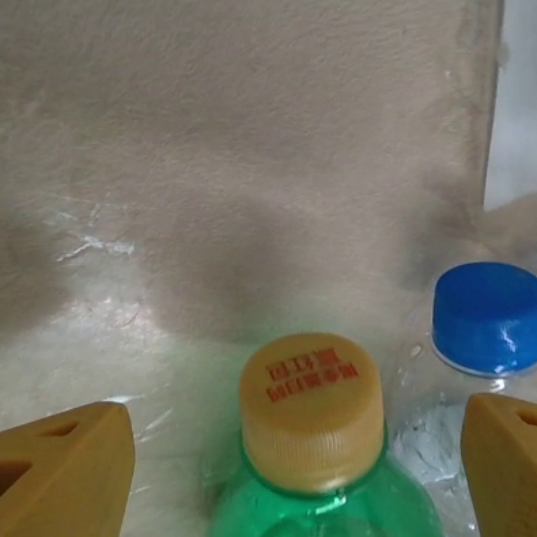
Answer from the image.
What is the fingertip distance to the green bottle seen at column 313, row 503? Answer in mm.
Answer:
My estimate: 27 mm.
